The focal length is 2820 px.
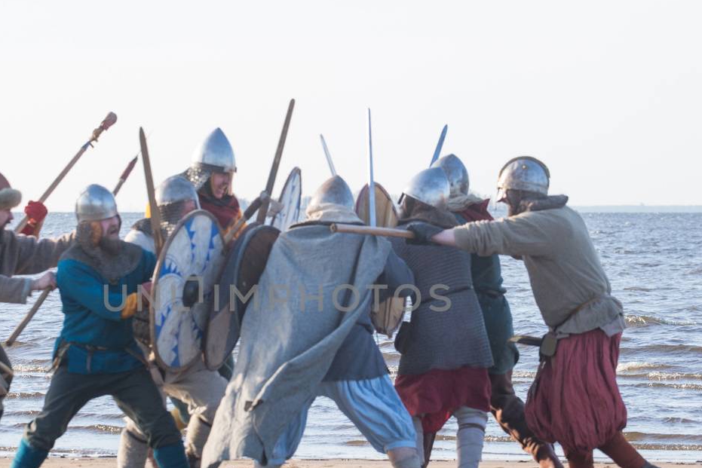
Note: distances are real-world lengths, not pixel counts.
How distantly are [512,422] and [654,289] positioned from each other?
45741mm

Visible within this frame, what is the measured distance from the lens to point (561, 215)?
1144cm

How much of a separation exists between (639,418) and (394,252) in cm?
978

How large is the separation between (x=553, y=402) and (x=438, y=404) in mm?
551

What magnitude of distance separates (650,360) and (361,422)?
19.8 m

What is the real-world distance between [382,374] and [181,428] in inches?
87.0

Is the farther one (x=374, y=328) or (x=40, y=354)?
(x=40, y=354)

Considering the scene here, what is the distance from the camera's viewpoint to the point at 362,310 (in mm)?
10947

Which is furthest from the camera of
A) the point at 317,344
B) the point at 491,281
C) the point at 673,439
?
the point at 673,439

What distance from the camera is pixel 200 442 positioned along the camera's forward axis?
12.3 meters

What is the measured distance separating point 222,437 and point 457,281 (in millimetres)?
1553

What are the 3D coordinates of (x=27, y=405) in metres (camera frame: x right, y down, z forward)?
(-2.61, 1.38, 22.66)

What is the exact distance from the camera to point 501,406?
12.7 metres

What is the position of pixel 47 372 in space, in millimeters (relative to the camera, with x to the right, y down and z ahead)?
(-2973, 1357, 27500)

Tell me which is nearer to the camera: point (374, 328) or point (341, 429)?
point (374, 328)

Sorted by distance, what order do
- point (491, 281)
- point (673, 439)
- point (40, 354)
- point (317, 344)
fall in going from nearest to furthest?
point (317, 344) → point (491, 281) → point (673, 439) → point (40, 354)

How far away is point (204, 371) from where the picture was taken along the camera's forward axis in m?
11.9

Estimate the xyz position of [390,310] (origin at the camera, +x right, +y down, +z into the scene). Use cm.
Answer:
(16, 31, 1143)

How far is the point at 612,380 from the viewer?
11476 mm

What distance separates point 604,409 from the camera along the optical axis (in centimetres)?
1139

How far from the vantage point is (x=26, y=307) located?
49.3 m

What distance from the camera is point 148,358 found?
11364 millimetres
